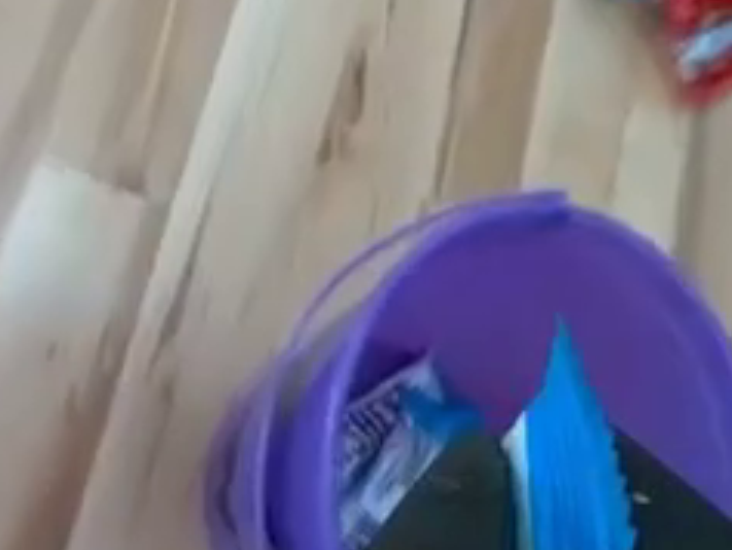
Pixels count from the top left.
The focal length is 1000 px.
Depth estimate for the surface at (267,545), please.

~239 mm.

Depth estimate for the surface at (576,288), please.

~296 mm.

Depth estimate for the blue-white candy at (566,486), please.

~85 mm.

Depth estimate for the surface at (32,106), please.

~320 mm.

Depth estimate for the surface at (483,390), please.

~355 mm.

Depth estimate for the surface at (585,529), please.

~79 mm.

